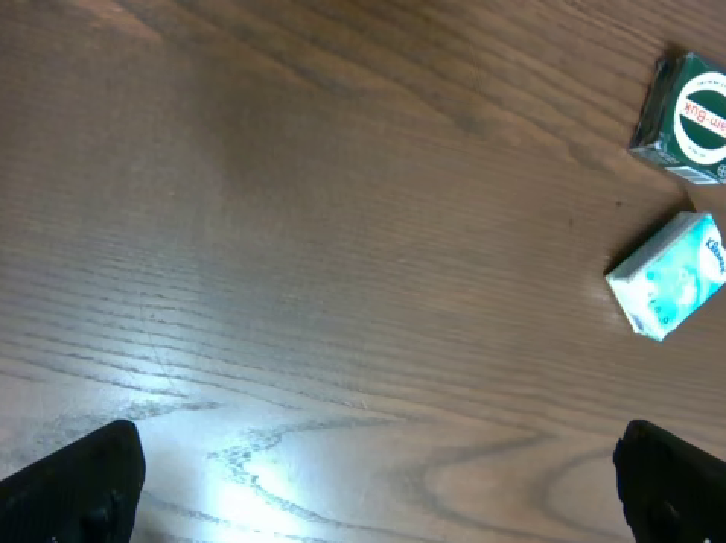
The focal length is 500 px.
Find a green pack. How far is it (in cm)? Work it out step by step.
Pixel: (700, 104)
Edge pixels: (674, 172), (714, 65)
Size in the image = √((714 − 674)² + (172 − 65)²) = 114 px
Actual size ≈ 6.7 cm
Distance from the camera = focal length × actual size ÷ size in the image = 500 × 6.7 ÷ 114 = 29.4 cm
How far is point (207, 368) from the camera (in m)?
0.274
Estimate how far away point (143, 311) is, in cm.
26.1
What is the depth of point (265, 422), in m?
0.287
